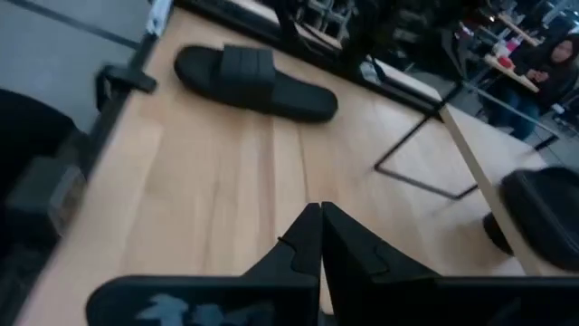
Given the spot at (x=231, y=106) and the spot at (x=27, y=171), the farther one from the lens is the spot at (x=231, y=106).
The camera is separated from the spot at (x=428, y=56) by 42.7 cm.
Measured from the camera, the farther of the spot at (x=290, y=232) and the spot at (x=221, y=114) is the spot at (x=221, y=114).
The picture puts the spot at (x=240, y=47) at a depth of 41.6 cm.
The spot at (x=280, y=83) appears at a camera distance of 44.7 cm.
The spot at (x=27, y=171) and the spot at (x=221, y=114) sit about 22.5 cm from each other.
